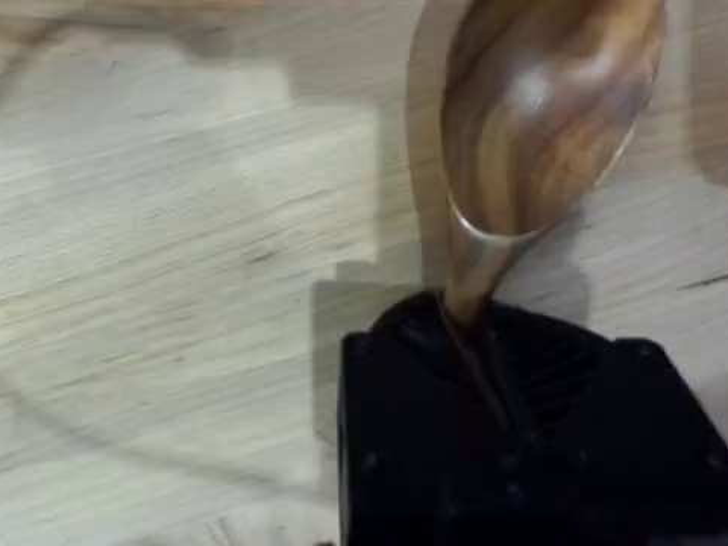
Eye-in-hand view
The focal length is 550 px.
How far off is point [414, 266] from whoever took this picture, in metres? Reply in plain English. Relative to the camera, point [414, 266] sits at a depth of 0.209m.
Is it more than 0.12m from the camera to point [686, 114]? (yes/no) yes
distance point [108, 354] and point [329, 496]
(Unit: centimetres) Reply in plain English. As the crow flies, point [108, 354] to point [329, 496] is 10.6cm.
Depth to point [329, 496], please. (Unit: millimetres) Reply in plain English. Measured from the camera, point [329, 496] is 227mm away.
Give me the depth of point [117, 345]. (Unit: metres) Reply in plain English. Point [117, 345] lies at roughly 0.204m from the camera.
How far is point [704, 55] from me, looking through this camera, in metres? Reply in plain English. From the viewpoint of this photo, point [704, 55] is 0.203m away.
